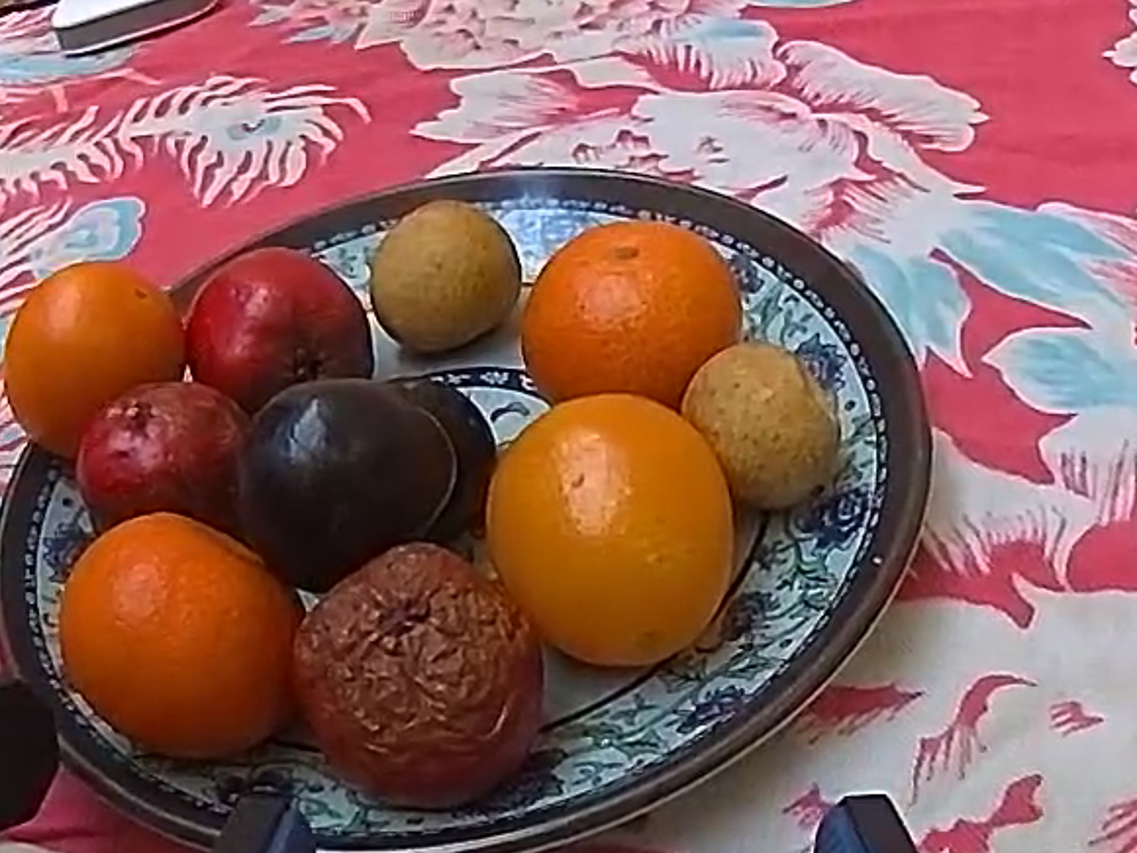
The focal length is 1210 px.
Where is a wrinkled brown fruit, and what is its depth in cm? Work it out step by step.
Pixel: (414, 669)
Edges: (343, 581), (494, 788)
Size in the image = √((494 − 343)² + (788 − 581)²) = 256 px
Real size ≈ 3.0 cm
Distance = focal length × real size / size in the image = 1210 × 3.0 / 256 = 14.2 cm
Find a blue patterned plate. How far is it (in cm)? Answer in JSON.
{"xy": [873, 414], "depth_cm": 18.0}
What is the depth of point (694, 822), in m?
0.15
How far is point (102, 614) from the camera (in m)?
0.14
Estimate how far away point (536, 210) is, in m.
0.23
